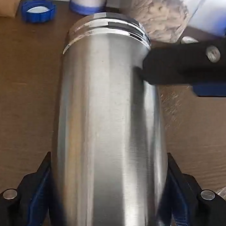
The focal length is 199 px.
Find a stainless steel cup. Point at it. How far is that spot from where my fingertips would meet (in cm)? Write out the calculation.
Where the fingertips would meet: pixel (108, 157), depth ≈ 13.1 cm
Stainless steel cup: pixel (110, 157), depth ≈ 7.7 cm
Ahead = object depth - fingertip depth = 7.7 - 13.1 = -5.4 cm
Right of the fingertips ≈ 0.1 cm
Down from the fingertips ≈ -1.4 cm
Straight-line distance = √(ahead² + right² + down²) = √((-5.4)² + 0.1² + (-1.4)²) = 5.6 cm
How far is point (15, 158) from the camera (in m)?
0.153
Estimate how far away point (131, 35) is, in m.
0.107
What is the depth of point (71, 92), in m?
0.094
